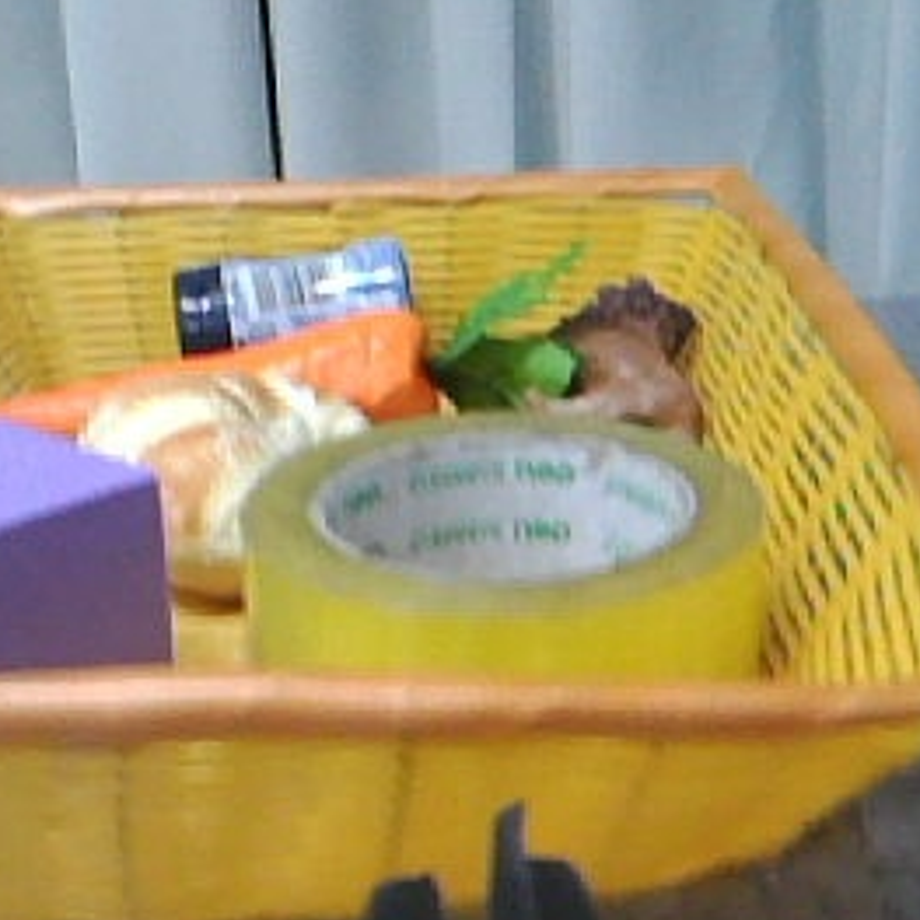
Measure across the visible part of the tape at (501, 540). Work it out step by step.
True span: about 10.2 cm
Opposite edges: (250, 545), (760, 545)
Apparent span = 760 - 250 = 510 px
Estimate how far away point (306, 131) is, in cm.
74.8
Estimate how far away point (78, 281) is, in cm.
61.8
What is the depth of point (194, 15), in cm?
72.9
